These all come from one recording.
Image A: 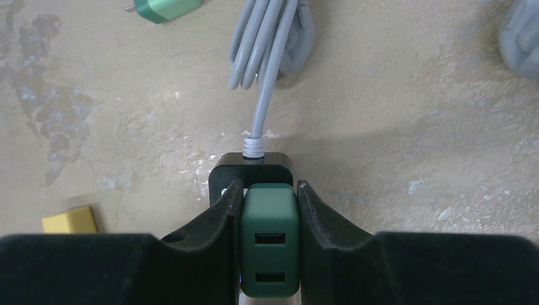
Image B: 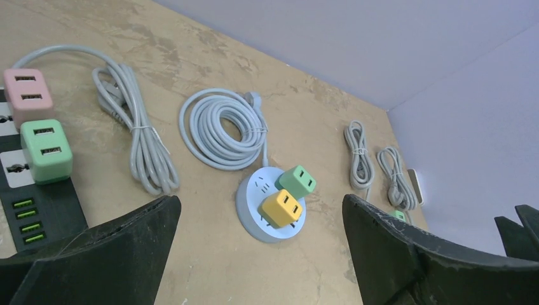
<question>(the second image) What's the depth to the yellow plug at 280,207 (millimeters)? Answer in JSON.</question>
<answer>{"value_mm": 340}</answer>
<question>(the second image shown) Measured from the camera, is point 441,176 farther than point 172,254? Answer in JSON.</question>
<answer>{"value": true}</answer>
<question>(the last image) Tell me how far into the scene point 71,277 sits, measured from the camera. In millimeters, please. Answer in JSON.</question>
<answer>{"value_mm": 67}</answer>
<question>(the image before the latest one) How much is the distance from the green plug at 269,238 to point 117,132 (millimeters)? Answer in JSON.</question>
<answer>{"value_mm": 216}</answer>
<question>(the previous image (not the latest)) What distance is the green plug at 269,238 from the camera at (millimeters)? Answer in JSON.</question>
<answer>{"value_mm": 108}</answer>
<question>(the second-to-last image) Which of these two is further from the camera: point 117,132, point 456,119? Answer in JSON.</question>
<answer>{"value": "point 117,132"}</answer>
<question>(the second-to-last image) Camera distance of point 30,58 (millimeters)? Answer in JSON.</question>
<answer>{"value_mm": 278}</answer>
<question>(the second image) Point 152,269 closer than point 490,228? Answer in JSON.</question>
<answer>{"value": true}</answer>
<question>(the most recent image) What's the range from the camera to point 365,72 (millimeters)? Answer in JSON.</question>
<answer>{"value_mm": 699}</answer>
